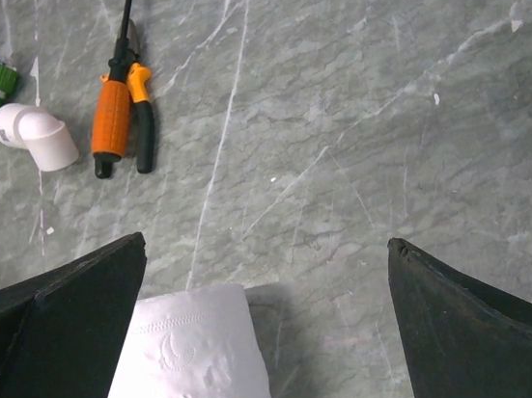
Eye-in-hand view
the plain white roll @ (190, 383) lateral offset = 3.7 cm to the left.
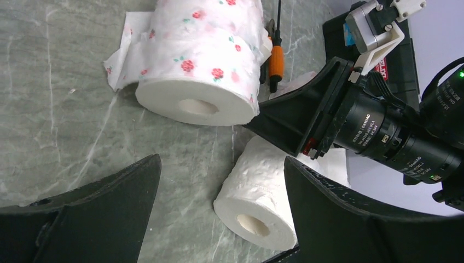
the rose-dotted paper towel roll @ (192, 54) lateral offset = 2.4 cm to the left.
